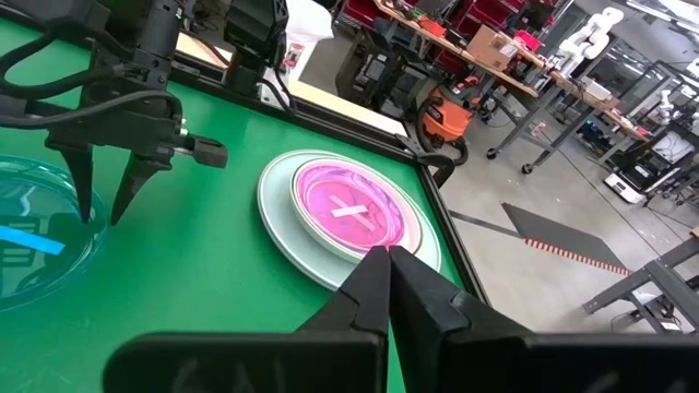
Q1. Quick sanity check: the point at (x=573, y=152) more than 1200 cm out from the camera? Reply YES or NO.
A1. NO

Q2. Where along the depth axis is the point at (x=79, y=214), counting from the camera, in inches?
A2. 12.6 in

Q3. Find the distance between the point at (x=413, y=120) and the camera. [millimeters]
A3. 3081 mm

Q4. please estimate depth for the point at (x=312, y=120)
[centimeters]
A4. 62.4 cm

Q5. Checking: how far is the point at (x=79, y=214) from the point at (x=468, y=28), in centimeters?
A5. 437.2 cm

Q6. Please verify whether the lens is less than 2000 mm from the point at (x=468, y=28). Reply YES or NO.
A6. NO

